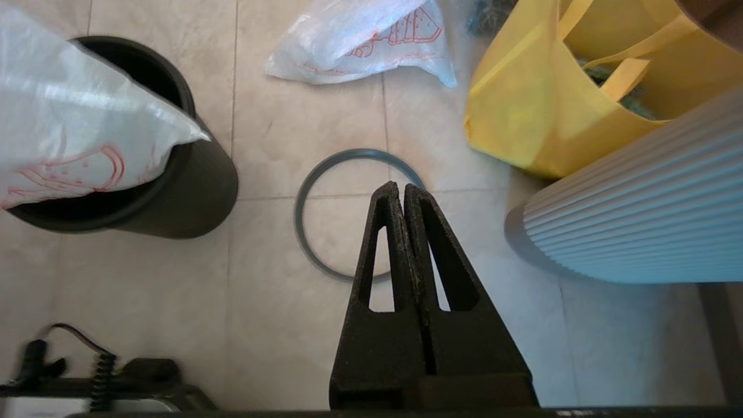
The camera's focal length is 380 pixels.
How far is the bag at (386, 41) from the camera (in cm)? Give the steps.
True span ≈ 31.4 cm
Edges: (281, 40), (446, 43)
Span in pixels = √((446 − 281)² + (43 − 40)²) = 165 px
Depth = focal length × true span ÷ span in pixels = 380 × 31.4 ÷ 165 = 72.3 cm
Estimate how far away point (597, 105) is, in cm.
43.1
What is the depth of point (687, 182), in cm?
30.9
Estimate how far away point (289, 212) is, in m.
0.697
